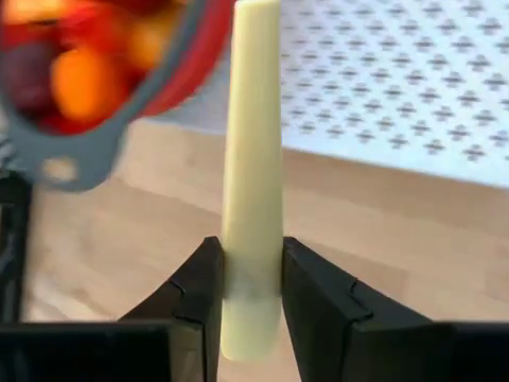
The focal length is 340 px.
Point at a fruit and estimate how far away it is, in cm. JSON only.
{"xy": [25, 62], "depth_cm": 19.9}
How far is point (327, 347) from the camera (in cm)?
6.7
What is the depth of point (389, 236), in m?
0.299
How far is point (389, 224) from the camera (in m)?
0.299
